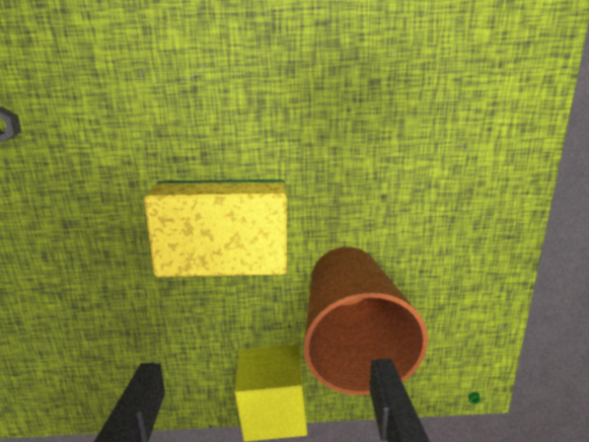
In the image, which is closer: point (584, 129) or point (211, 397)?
point (211, 397)

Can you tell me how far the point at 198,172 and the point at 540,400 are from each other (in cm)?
131.0

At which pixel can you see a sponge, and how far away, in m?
(217, 227), 0.287 m

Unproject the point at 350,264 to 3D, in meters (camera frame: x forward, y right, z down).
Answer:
(0.300, 0.038, 0.030)

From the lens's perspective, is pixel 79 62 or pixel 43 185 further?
pixel 43 185

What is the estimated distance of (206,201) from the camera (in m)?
0.280

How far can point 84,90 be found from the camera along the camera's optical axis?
284 millimetres

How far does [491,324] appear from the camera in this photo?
36.9 centimetres

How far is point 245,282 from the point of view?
344 millimetres

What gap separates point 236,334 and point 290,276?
7.0 centimetres

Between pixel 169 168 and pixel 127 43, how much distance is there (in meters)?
0.084

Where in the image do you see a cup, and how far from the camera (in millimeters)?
(359, 322), 332 millimeters

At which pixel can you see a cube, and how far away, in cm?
(271, 392), 32.3 cm

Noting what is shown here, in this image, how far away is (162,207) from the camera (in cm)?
28.0

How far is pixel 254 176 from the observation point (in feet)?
1.021

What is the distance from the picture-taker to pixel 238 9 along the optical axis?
0.886ft

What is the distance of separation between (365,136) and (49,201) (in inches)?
9.05

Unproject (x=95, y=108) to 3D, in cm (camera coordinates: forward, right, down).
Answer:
(28.9, -13.2, -7.4)

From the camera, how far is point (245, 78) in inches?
11.25
